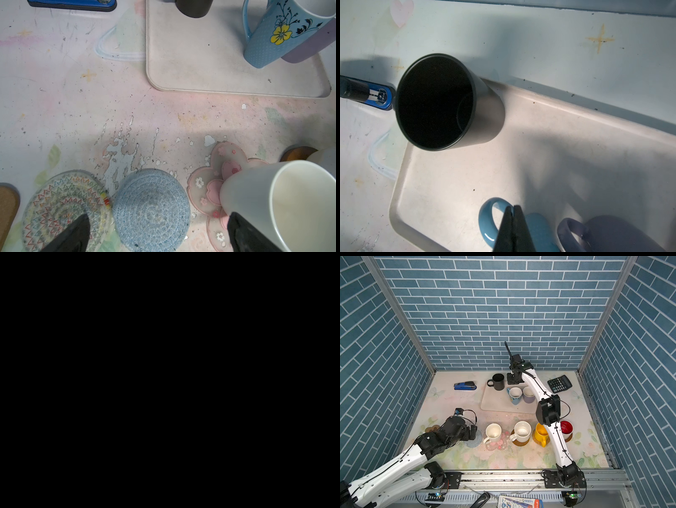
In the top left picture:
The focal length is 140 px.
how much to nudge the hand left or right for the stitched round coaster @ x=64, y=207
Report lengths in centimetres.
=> left 12.1 centimetres
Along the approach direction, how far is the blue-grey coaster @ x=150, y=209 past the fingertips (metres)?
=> 0.073 metres
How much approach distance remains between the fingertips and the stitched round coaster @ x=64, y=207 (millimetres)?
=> 67 millimetres
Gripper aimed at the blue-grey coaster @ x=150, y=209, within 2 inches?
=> no
